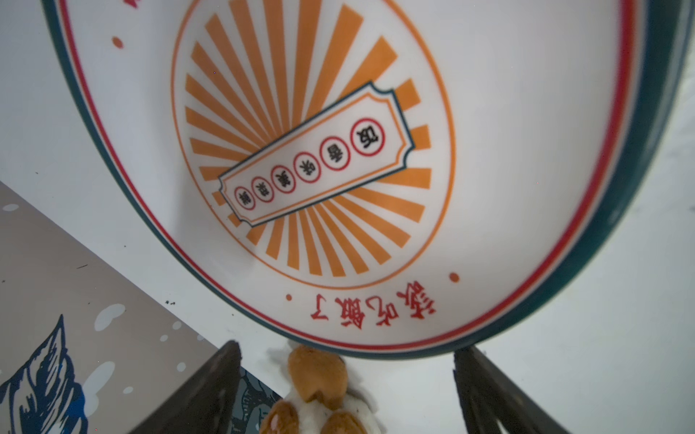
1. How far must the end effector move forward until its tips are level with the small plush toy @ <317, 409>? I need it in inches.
1 in
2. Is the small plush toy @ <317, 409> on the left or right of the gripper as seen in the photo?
left
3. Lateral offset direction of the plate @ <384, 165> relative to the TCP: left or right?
right
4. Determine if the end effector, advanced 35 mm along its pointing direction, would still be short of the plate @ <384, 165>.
no
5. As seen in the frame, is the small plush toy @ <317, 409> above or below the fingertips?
below
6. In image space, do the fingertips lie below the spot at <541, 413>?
no
